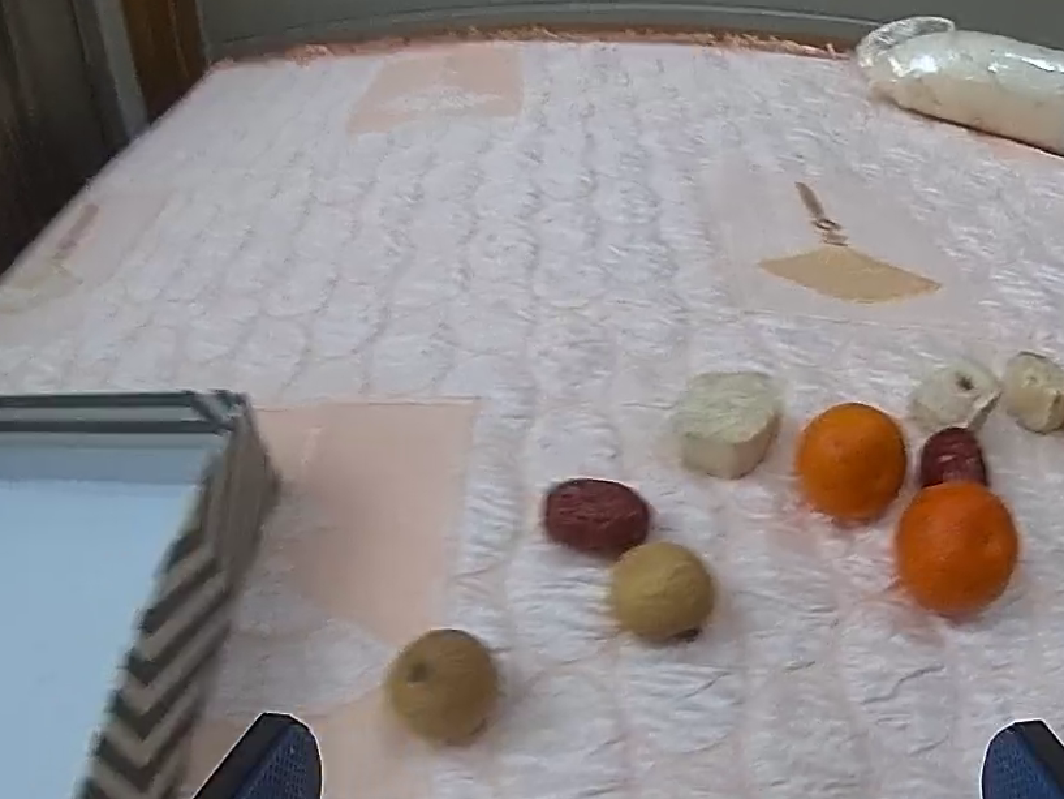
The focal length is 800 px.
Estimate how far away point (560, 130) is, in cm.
39.4
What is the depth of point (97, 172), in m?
0.543
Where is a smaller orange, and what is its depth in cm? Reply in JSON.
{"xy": [953, 545], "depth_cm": 18.7}
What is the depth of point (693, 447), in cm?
22.7
